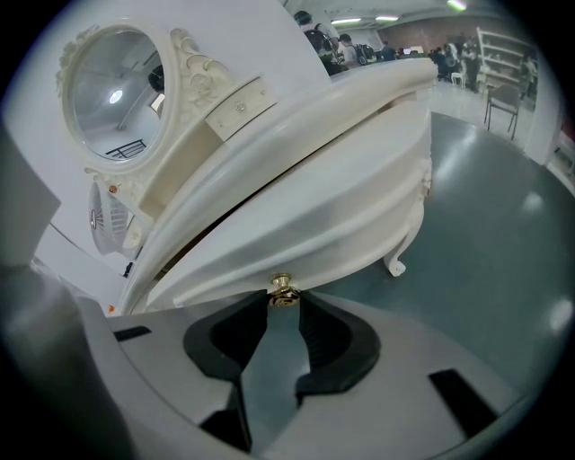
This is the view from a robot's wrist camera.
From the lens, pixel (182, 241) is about 0.11 m away.
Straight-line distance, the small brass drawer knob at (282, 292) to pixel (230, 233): 0.07 m.
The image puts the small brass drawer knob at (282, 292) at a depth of 0.11 m.
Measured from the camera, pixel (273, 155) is 0.08 m away.
